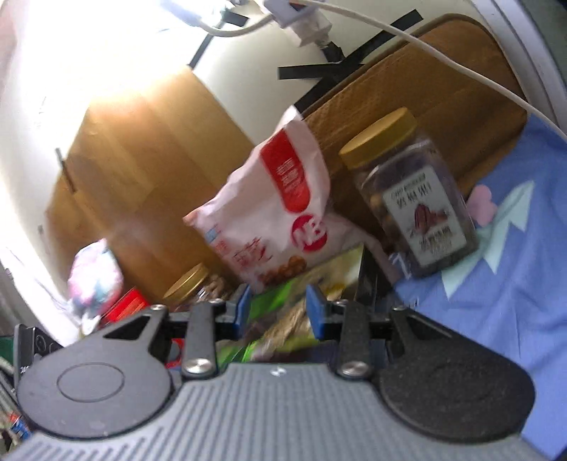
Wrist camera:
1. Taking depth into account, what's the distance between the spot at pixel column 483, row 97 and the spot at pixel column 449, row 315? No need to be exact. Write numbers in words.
Twenty-nine centimetres
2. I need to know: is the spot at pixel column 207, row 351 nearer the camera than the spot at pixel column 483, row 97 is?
Yes
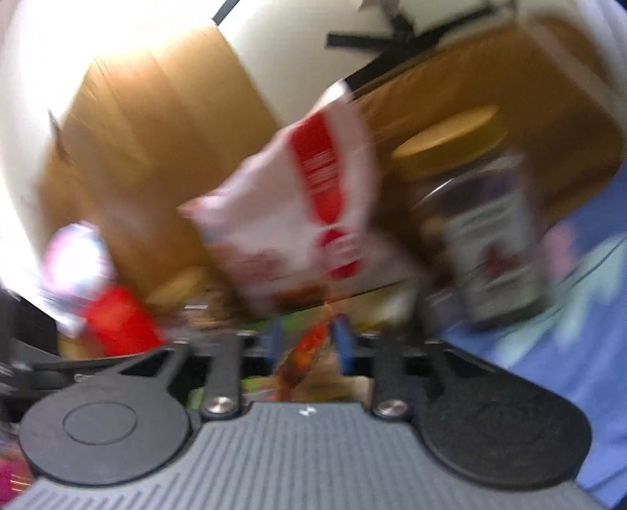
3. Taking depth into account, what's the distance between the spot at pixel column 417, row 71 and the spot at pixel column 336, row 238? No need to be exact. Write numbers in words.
Eighteen centimetres
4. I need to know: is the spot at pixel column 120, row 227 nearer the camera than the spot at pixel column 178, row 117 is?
No
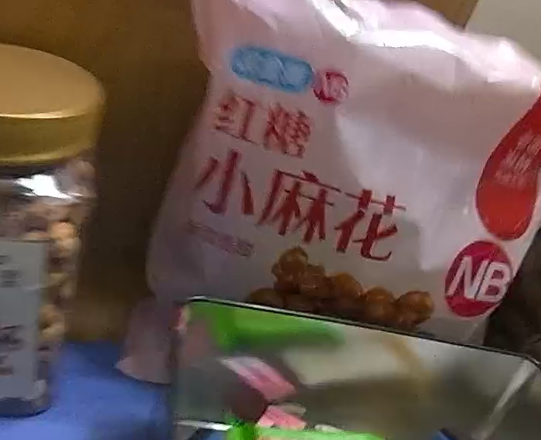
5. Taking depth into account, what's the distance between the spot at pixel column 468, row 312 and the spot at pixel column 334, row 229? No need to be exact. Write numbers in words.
Nine centimetres
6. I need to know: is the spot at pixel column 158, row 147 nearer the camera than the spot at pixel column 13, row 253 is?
No
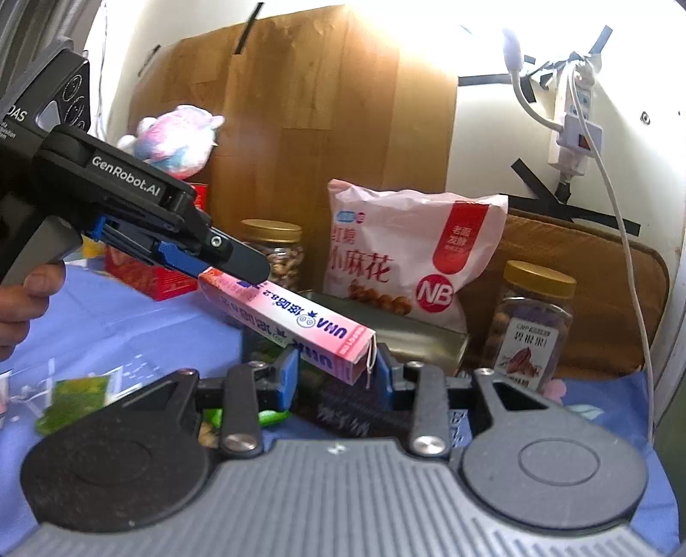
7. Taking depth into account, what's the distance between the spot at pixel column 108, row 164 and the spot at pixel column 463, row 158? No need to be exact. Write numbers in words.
Forty-one centimetres
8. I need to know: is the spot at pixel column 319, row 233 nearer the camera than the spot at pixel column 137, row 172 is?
No
